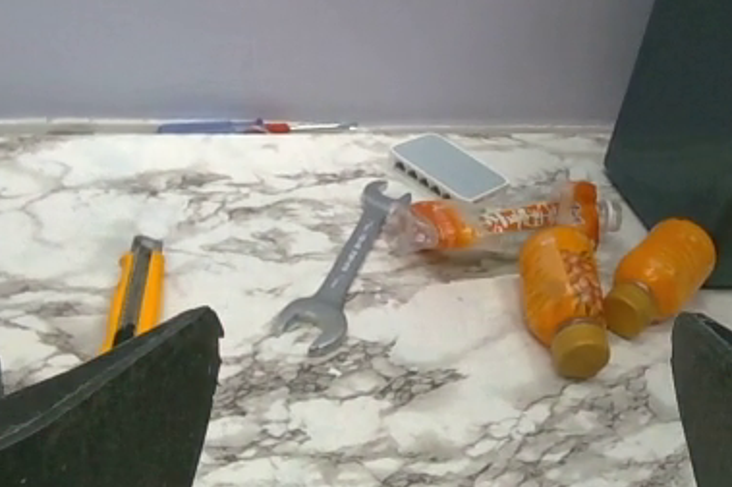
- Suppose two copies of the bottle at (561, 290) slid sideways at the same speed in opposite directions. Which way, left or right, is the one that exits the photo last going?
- Left
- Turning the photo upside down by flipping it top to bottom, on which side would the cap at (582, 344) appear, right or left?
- Right
